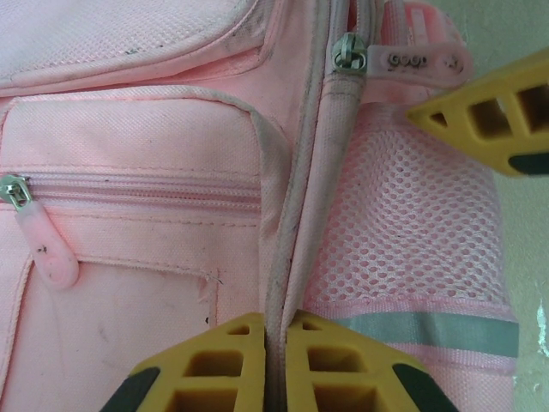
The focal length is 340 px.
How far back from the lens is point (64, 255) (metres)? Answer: Roughly 0.112m.
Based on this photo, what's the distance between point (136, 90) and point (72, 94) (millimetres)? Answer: Estimated: 29mm.
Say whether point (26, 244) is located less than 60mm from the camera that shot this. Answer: no
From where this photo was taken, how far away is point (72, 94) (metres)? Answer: Looks like 0.118m.
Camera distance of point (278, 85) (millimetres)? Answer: Estimated at 119mm.
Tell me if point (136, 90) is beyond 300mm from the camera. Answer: no
